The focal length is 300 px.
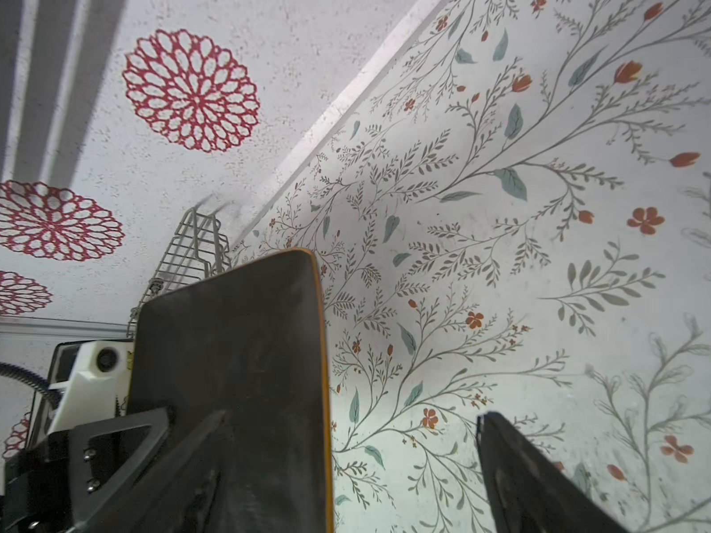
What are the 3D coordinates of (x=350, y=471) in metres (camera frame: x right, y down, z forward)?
(-0.005, 0.198, 0.314)

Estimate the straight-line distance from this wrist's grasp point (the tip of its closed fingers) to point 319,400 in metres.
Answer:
0.075

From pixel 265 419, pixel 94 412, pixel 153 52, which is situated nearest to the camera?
pixel 265 419

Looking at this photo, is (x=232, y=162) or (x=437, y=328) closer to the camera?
(x=437, y=328)

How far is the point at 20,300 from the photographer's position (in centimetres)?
68.0

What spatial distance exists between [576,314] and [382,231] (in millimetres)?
199

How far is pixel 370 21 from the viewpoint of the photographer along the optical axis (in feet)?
1.289

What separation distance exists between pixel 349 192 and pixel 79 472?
353 millimetres

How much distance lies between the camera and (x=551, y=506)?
0.062 meters

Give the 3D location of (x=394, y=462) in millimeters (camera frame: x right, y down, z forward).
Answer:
(36, 170, 281)

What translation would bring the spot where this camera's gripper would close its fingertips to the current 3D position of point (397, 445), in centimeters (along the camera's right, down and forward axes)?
(4.0, 10.8, 18.7)

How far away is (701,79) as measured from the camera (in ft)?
0.604

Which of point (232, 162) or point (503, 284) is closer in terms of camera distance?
point (503, 284)

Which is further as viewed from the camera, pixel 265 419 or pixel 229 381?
pixel 229 381

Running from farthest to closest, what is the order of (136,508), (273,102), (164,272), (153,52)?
(164,272), (273,102), (153,52), (136,508)

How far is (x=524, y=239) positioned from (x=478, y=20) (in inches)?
9.29

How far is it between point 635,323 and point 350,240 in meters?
0.276

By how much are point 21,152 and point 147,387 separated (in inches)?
17.15

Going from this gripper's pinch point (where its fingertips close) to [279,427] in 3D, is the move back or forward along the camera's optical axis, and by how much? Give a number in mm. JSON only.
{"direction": "forward", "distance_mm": 80}

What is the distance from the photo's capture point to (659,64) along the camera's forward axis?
0.200m

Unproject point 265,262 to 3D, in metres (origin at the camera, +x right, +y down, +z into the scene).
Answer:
(-0.062, -0.003, 0.206)

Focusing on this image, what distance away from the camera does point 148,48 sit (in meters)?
0.364

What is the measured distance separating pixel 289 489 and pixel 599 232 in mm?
249

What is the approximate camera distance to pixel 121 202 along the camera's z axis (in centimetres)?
53.6

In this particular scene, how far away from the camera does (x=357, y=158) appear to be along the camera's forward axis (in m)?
0.405

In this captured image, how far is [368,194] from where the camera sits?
0.376 m

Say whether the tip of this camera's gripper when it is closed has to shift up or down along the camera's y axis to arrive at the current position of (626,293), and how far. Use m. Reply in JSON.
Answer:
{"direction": "up", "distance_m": 0.032}
